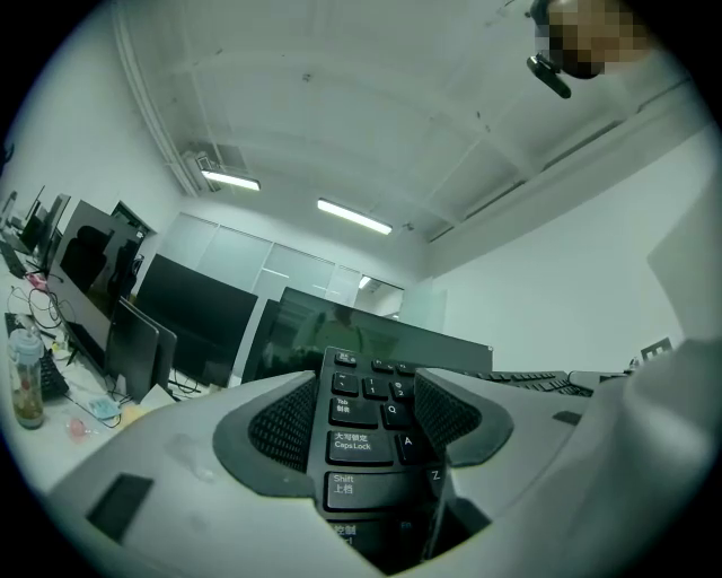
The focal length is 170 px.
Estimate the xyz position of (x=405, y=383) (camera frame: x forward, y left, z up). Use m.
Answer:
(0.103, -0.027, -0.064)

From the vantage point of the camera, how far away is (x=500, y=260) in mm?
1670

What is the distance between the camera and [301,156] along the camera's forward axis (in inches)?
84.21

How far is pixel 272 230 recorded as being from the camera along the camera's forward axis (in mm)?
2836

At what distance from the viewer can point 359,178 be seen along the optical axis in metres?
2.61

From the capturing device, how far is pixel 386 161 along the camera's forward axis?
225.9cm

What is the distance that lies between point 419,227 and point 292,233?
264.9 centimetres

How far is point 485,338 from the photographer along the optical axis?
1.54m

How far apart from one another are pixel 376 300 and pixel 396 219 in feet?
5.69

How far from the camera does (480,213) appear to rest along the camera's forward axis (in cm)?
235.8

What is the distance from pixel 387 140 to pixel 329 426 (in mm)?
2799

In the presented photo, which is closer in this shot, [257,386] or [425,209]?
[257,386]

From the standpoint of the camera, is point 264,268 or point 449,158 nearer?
point 449,158

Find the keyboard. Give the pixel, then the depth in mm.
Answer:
(359, 444), 62 mm

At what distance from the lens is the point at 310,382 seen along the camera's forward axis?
80 mm

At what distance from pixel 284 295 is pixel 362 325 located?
164mm

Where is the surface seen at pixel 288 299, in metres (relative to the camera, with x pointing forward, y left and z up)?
(0.305, 0.144, -0.025)

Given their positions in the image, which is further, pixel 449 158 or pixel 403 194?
pixel 403 194
